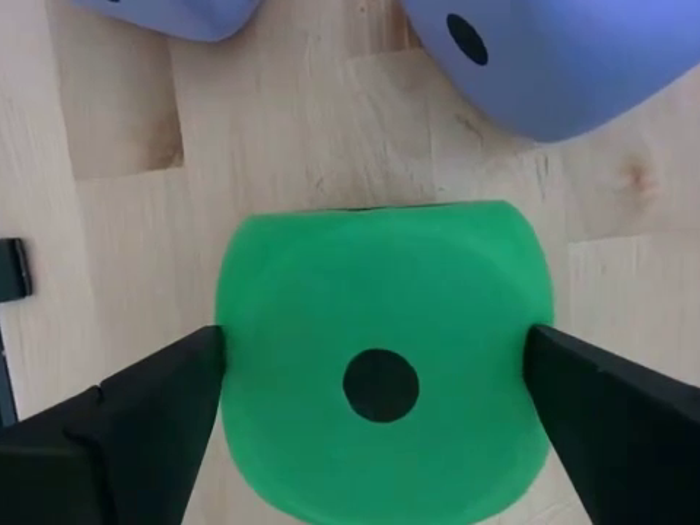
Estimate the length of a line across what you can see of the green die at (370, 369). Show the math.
Actual size ≈ 6.5 cm
Edge pixels: (225, 378), (521, 360)
Apparent size = √((521 - 225)² + (378 - 360)²) = 297 px
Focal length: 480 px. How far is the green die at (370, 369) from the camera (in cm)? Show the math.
Distance = focal length · actual size / apparent size = 480 · 6.5 / 297 = 10.5 cm
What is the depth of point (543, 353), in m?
0.098
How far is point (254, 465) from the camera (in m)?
0.108
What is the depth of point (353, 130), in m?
0.125
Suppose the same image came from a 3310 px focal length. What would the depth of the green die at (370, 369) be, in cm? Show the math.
Distance = focal length · actual size / apparent size = 3310 · 6.5 / 297 = 72.4 cm
